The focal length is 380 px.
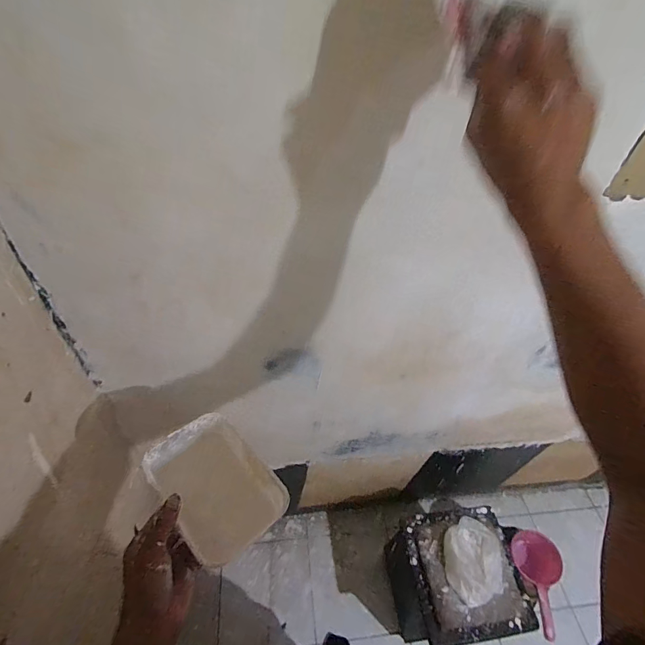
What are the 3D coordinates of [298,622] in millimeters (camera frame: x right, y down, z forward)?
(-74, 923, 1162)

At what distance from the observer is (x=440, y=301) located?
620 mm

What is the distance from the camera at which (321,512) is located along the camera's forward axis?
53.65 inches

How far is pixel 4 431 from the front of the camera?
1.385 ft

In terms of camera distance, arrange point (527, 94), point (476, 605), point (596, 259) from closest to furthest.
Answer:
point (527, 94) → point (596, 259) → point (476, 605)

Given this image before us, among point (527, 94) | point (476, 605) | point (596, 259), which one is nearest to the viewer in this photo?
point (527, 94)

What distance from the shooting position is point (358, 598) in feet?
3.970

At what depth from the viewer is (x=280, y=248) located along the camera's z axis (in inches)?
19.27

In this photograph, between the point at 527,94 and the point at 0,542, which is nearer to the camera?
the point at 527,94

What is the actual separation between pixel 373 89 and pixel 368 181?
9.5cm

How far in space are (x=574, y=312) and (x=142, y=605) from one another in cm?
47.2

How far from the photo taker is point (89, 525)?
2.034 ft

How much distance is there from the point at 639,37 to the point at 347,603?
1445 millimetres

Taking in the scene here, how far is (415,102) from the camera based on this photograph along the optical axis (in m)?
0.375

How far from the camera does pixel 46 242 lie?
17.82 inches

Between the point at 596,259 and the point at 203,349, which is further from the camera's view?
the point at 203,349

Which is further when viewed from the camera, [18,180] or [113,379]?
[113,379]

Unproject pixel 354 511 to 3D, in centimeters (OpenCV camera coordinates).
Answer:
(11.4, 68.1, 135.9)

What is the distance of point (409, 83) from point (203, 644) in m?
1.451

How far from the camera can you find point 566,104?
245 millimetres

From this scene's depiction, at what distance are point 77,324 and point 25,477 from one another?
209mm

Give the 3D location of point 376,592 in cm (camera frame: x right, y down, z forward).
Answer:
(17.3, 87.5, 122.4)

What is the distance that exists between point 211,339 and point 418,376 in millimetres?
420
